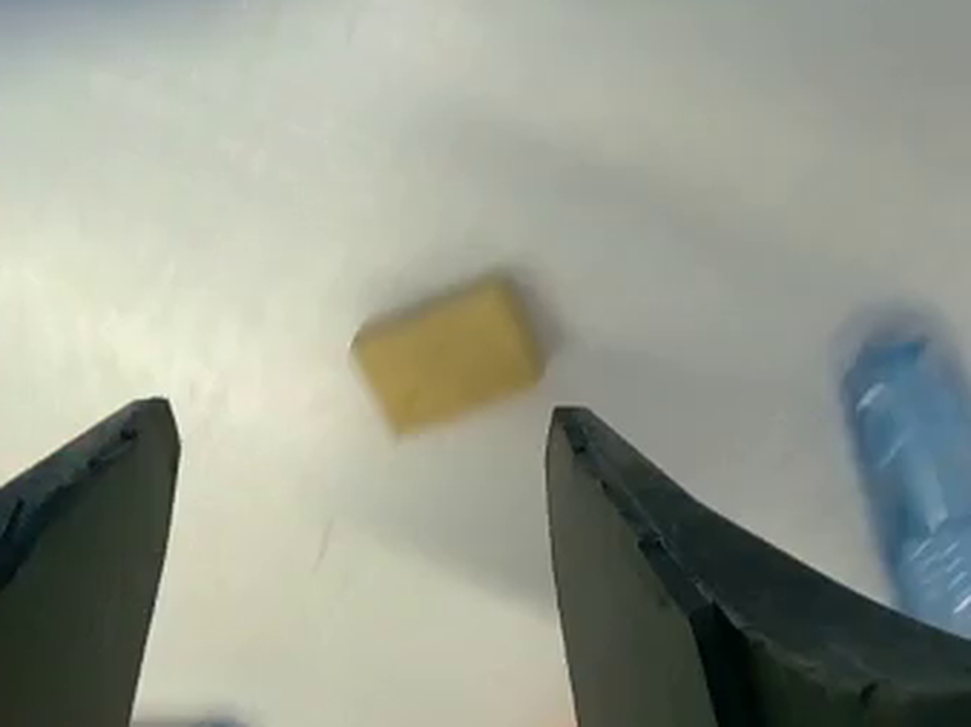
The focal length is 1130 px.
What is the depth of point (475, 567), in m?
0.242
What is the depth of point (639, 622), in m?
0.096
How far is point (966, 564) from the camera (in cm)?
21.0
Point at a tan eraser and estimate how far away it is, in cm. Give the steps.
Position in the image: (461, 352)
Edge pixels: (370, 386), (528, 323)
Size in the image = √((528 - 370)² + (386 - 323)²) = 170 px
Physical size ≈ 3.3 cm
Depth = focal length · physical size / size in the image = 1130 · 3.3 / 170 = 21.9 cm
